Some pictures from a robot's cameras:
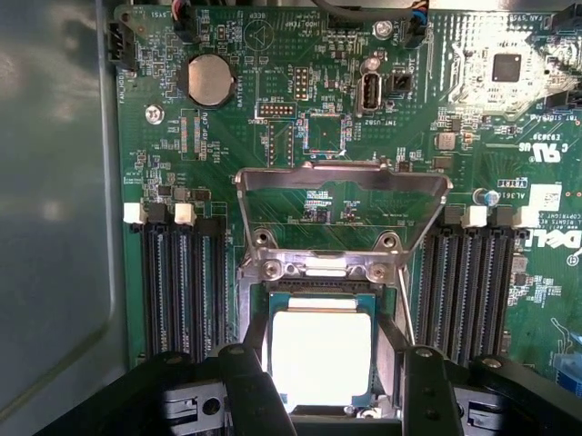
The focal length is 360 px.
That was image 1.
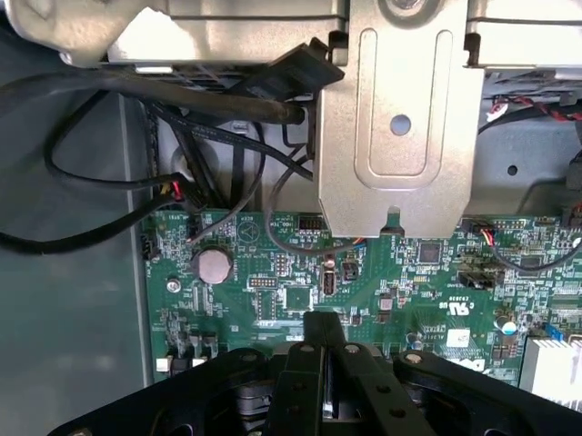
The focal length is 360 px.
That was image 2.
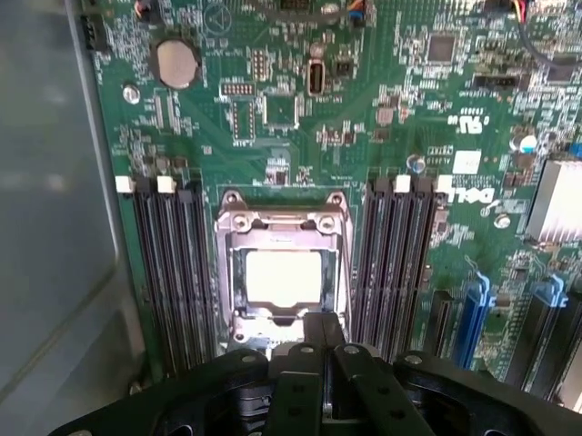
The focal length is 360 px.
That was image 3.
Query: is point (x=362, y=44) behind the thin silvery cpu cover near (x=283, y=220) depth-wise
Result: no
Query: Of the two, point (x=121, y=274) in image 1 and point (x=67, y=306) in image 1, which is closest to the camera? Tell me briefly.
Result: It's point (x=67, y=306) in image 1.
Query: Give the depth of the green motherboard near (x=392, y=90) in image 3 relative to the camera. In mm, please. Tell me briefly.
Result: About 170 mm.
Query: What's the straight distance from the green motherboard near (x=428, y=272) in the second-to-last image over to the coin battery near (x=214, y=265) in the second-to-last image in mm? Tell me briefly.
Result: Estimated: 121 mm.
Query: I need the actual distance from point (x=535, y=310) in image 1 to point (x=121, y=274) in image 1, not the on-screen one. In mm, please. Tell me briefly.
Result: Looks like 187 mm.
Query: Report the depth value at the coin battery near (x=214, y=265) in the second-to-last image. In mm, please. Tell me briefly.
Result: 199 mm or so.
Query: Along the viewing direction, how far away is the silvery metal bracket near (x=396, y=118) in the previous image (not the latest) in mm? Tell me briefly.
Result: Its depth is about 107 mm.
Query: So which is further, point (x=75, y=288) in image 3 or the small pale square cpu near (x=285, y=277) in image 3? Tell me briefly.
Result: The small pale square cpu near (x=285, y=277) in image 3, by depth.
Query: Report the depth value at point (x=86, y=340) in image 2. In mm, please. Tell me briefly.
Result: Estimated at 152 mm.
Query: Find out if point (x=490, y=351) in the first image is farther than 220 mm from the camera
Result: no
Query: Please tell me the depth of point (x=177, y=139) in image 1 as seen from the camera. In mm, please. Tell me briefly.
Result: Point (x=177, y=139) in image 1 sits about 153 mm away.
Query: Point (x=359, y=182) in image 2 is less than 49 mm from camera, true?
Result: no
